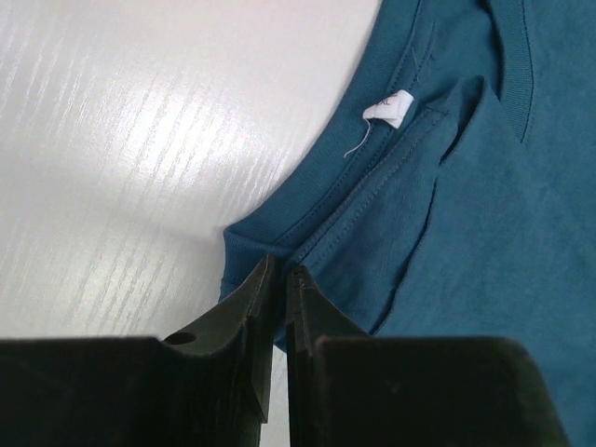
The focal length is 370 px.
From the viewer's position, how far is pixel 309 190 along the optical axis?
154 mm

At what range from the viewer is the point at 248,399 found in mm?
82

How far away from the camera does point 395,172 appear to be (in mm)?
154

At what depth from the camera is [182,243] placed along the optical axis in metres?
0.150

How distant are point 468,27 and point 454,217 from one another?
85 mm

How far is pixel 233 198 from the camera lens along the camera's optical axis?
0.152 meters

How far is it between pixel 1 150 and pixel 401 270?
165 millimetres

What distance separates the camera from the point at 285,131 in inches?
6.05

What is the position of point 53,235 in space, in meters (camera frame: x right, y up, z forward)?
(-0.096, -0.003, 0.140)

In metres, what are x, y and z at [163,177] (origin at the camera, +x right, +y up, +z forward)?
(-0.055, 0.020, 0.146)

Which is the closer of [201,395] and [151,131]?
[201,395]

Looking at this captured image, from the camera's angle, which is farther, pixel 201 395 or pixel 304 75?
pixel 304 75

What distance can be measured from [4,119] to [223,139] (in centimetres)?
7.9

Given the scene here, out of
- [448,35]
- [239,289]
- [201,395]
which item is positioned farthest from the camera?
[448,35]

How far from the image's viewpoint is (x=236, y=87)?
14.8 cm

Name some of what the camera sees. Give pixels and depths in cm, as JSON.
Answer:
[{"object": "white label", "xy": [389, 110], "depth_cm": 14.6}]

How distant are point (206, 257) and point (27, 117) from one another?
0.084 meters

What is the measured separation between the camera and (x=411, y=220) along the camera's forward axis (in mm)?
157
